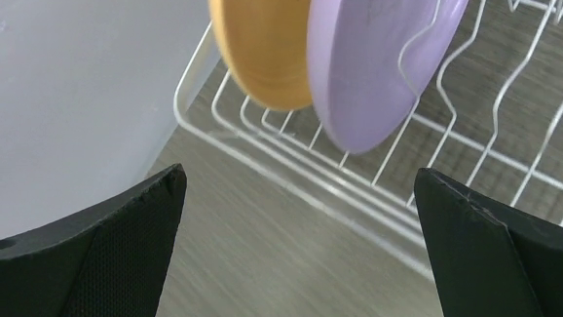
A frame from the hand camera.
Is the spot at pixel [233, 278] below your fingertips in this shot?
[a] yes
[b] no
a
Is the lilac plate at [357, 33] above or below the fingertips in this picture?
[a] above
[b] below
a
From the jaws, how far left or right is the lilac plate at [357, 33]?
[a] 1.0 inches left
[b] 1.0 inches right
b
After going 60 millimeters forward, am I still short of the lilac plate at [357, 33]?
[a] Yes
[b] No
a
